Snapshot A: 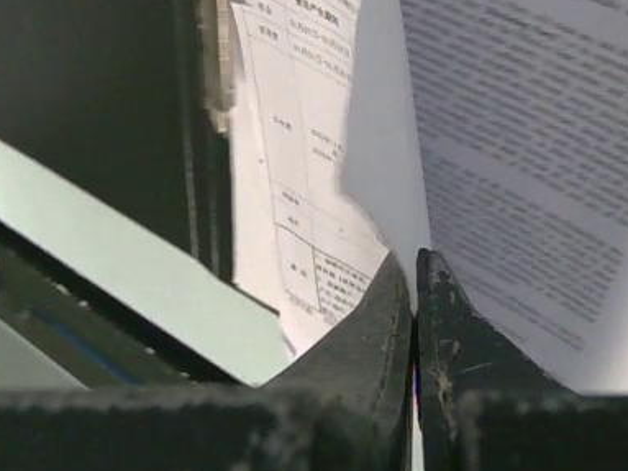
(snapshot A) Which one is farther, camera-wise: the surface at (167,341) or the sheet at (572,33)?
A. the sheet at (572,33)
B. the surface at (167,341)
B
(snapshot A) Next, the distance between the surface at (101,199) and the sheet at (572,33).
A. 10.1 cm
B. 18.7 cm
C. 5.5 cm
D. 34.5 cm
D
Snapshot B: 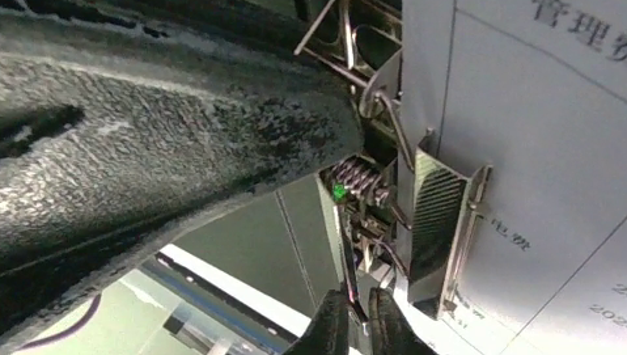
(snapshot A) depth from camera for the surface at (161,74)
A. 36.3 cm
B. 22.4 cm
A
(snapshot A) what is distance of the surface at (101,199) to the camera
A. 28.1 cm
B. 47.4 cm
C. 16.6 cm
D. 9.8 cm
B
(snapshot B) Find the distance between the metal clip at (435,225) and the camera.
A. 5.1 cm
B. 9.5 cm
B
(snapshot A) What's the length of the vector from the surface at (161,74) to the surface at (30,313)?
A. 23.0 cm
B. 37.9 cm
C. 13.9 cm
B
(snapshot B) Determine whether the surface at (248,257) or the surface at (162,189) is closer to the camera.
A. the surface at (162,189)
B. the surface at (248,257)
A
